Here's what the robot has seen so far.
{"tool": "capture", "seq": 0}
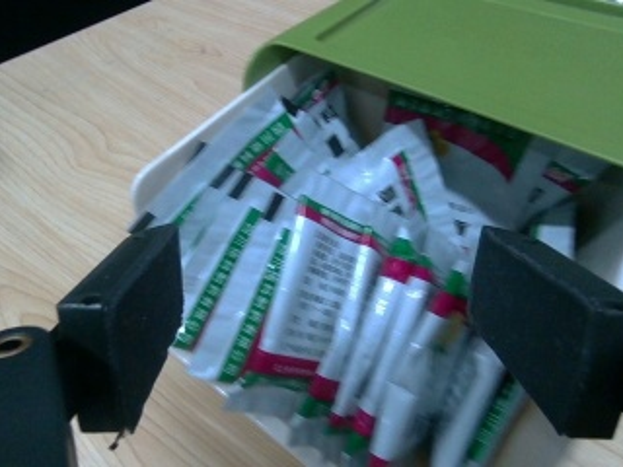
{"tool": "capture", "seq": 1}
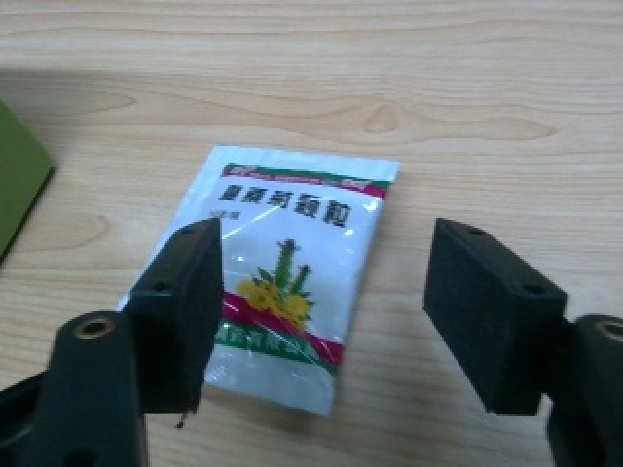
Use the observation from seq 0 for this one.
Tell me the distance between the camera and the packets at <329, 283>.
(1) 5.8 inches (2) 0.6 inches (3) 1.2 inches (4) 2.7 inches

1

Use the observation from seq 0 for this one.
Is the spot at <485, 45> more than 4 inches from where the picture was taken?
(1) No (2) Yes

2

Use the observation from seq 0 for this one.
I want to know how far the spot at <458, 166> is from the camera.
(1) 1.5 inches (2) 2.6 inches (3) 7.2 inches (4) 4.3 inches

3

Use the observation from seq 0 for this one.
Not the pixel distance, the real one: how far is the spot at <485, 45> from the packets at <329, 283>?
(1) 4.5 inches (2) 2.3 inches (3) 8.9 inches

1

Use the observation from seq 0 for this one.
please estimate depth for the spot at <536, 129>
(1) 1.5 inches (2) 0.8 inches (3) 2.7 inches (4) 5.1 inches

4

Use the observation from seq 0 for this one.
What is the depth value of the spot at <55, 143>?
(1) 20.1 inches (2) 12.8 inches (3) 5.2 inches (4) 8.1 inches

2

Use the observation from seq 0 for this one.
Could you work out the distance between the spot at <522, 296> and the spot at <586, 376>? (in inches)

0.7 inches.

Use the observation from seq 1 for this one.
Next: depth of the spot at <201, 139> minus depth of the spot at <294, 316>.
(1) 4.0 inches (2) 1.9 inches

2

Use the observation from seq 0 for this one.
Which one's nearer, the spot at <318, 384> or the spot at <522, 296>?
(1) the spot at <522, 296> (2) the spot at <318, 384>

1

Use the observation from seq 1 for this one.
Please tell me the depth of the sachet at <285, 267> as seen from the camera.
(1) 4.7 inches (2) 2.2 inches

1

